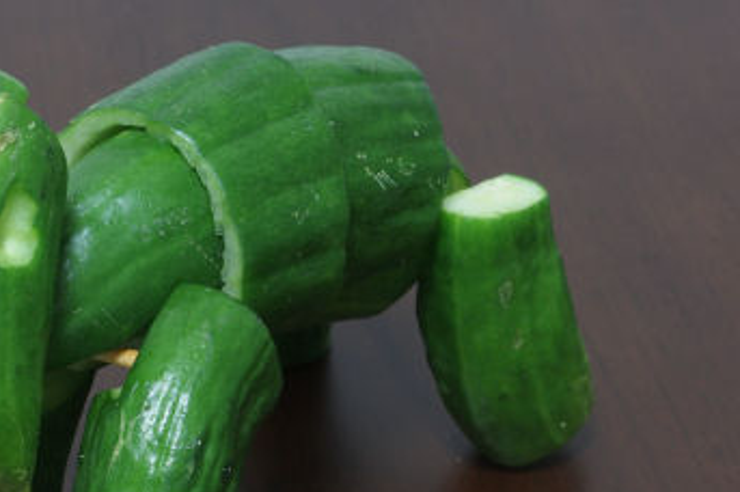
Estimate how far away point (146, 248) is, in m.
0.584
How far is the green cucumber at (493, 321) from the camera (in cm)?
66.8
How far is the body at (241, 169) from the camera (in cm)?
62.3
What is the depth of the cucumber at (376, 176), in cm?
64.7
